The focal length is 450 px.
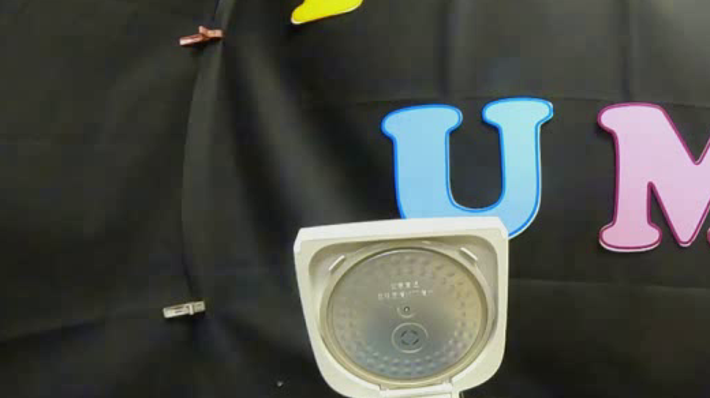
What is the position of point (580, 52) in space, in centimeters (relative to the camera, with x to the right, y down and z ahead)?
(37.9, -32.6, 68.9)

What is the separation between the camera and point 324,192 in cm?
89.8

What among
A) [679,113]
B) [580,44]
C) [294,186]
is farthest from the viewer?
[294,186]

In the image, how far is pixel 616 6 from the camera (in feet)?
2.169

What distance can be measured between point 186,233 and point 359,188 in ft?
1.488

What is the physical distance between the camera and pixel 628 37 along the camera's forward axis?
0.650 meters

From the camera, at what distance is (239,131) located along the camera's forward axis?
998 millimetres

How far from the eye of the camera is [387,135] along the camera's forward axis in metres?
0.844

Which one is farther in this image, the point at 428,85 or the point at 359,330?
the point at 428,85

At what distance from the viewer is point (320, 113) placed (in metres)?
0.908

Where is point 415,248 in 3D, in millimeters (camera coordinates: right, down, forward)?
(65, 60, 461)

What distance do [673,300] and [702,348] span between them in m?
0.124

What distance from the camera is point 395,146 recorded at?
2.743 ft

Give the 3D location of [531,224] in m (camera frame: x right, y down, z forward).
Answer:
(0.306, 0.047, 0.715)

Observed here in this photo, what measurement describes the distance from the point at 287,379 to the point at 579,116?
2.891ft

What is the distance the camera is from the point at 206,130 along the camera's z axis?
1.016 metres

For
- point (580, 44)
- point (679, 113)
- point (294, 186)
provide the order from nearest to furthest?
point (679, 113), point (580, 44), point (294, 186)

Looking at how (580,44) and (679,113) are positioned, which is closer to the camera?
(679,113)

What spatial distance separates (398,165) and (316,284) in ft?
1.371

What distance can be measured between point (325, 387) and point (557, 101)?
2.690 ft

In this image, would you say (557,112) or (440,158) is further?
(440,158)

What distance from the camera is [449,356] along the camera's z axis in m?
0.480

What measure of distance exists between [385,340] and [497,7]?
711 millimetres
